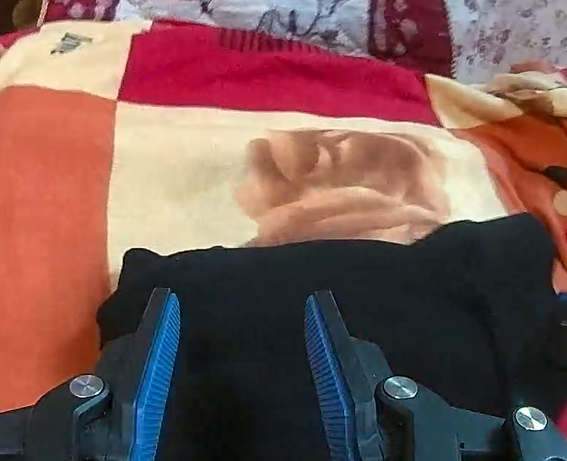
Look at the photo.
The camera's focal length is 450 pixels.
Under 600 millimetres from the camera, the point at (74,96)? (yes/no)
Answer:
yes
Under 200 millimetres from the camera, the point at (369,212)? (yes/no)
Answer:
no
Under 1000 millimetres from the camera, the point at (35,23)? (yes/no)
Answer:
yes
